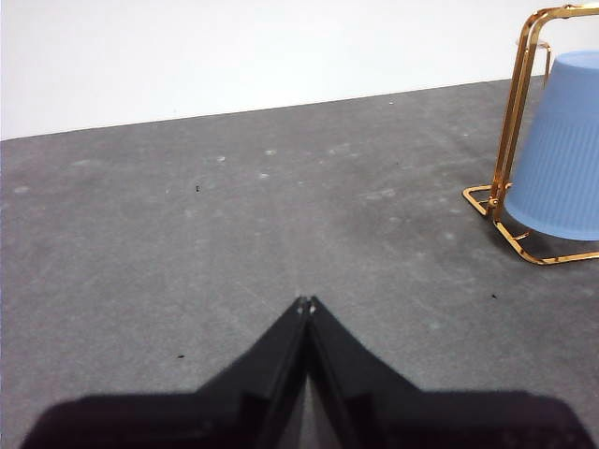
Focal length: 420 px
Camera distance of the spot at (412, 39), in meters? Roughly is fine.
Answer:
It's 0.70 m away.
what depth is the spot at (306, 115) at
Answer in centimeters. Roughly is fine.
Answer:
I'd say 67 cm.
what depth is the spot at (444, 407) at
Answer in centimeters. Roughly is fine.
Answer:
Close to 5 cm.
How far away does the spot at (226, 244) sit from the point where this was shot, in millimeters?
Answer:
It's about 382 mm away.
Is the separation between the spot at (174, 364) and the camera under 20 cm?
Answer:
Nope
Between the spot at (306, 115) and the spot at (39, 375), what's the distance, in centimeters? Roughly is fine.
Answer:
About 51 cm, straight-line.
